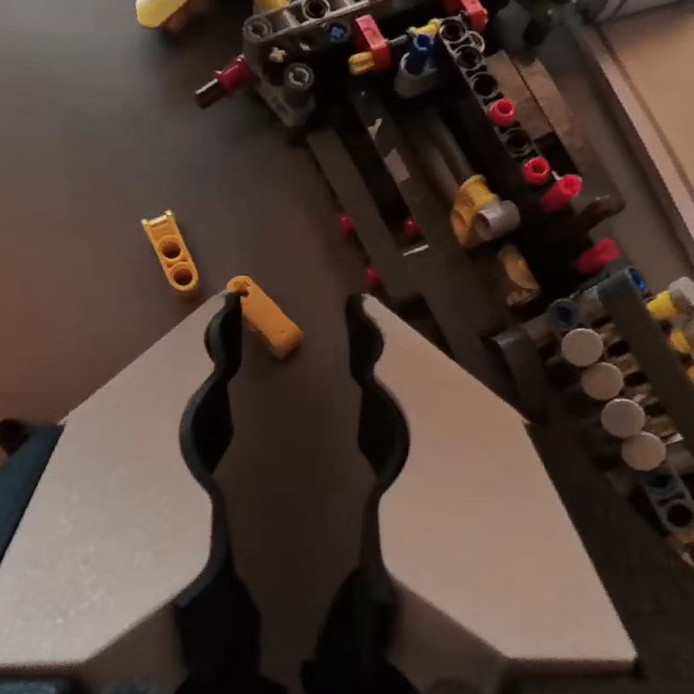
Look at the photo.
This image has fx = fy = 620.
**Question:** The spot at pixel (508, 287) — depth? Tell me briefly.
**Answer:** About 169 millimetres.

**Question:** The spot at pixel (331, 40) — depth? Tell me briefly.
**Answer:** About 158 millimetres.

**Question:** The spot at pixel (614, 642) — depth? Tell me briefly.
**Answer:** About 66 millimetres.

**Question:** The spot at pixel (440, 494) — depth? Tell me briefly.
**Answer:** About 83 millimetres.

